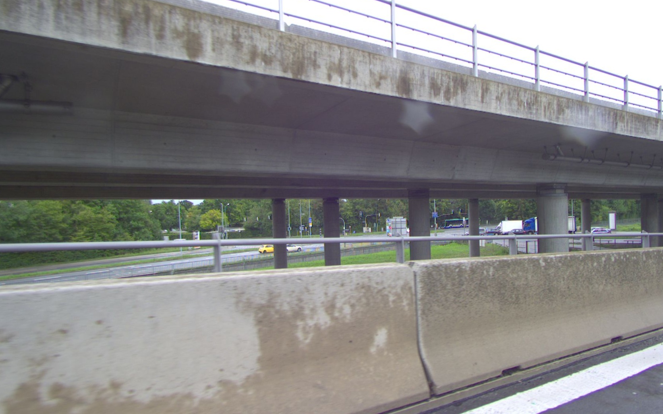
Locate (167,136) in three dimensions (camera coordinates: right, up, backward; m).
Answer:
(-3.50, 1.45, -8.36)

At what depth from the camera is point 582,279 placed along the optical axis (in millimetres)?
4646

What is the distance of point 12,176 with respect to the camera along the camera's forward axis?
12.9 metres

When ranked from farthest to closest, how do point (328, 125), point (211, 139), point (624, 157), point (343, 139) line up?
point (624, 157)
point (343, 139)
point (328, 125)
point (211, 139)

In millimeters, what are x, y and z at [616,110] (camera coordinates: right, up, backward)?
(8325, 2713, -11512)

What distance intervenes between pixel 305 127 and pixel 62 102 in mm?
5162

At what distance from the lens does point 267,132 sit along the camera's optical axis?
9.49 m

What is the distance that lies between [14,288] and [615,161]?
55.1 m

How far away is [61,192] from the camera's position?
793 inches

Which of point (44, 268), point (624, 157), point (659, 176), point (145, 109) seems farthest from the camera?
point (44, 268)

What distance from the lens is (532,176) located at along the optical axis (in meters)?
15.6

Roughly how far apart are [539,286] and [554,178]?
47.2ft

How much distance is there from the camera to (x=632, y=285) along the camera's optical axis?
17.2 ft

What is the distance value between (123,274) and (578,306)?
5393 centimetres

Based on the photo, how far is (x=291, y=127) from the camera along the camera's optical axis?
983cm

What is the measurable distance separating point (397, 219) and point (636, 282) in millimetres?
72223

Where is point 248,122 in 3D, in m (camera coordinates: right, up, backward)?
(-1.94, 1.91, -9.19)

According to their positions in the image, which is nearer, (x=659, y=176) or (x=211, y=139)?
(x=211, y=139)

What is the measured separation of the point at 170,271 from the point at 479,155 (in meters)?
48.4

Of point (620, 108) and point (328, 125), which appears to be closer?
point (328, 125)

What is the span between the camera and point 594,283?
4794 millimetres

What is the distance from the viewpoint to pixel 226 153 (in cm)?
916
